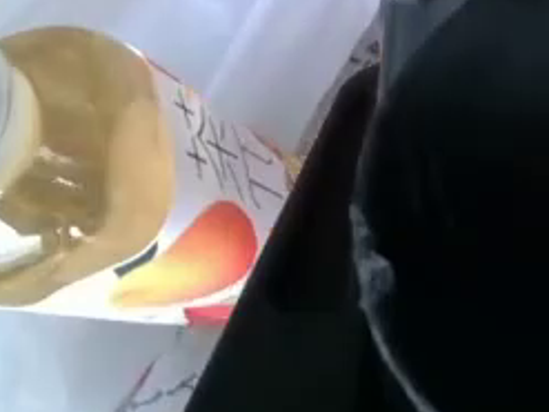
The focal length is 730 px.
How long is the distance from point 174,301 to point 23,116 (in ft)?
0.237

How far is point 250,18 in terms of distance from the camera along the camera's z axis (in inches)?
11.14

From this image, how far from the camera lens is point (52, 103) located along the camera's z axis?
175 mm

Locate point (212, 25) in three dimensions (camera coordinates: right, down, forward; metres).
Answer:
(-0.023, -0.070, 0.289)

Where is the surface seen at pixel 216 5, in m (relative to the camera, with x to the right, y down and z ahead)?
(-0.022, -0.078, 0.289)

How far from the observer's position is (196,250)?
20.5cm

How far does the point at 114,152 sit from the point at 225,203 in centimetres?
3.8

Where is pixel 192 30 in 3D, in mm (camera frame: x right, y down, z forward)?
(-31, -69, 292)

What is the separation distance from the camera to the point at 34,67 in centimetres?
17.7

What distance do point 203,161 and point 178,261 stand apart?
1.06 inches

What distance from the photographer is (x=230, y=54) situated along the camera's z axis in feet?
0.937

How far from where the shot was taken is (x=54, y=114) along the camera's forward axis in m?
0.175

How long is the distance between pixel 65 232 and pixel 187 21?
0.136 meters

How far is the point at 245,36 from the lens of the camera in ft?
0.931

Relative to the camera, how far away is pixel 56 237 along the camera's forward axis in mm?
181

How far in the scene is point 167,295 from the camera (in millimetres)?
215
